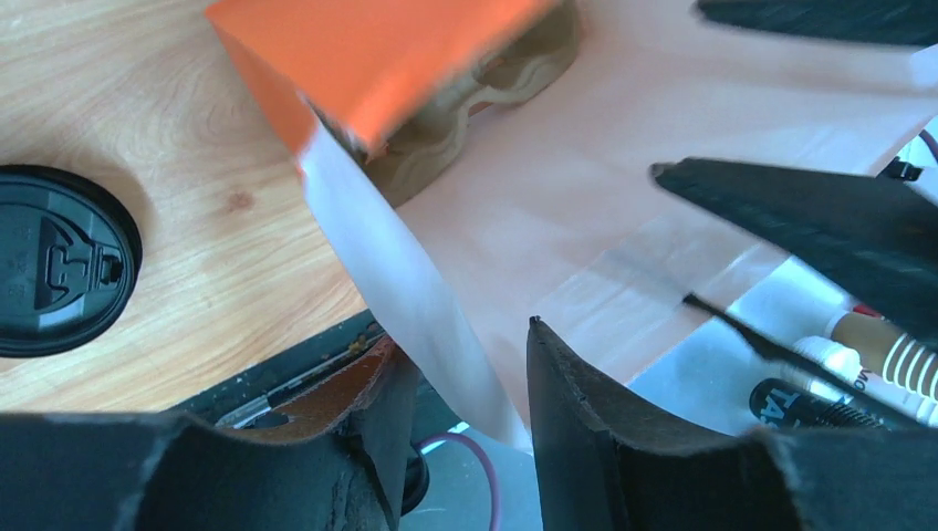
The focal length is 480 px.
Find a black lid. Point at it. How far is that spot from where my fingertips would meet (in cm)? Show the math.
Where the fingertips would meet: pixel (473, 326), depth ≈ 14.9 cm
Black lid: pixel (70, 235), depth ≈ 24.7 cm
Ahead = object depth − fingertip depth = 24.7 − 14.9 = 9.8 cm
Right of the fingertips ≈ -21.1 cm
Down from the fingertips ≈ -3.6 cm
Straight-line distance = √(ahead² + right² + down²) = √(9.8² + (-21.1)² + (-3.6)²) = 23.5 cm
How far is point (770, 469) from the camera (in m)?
0.034
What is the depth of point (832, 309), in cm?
73.1
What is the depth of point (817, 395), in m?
0.654
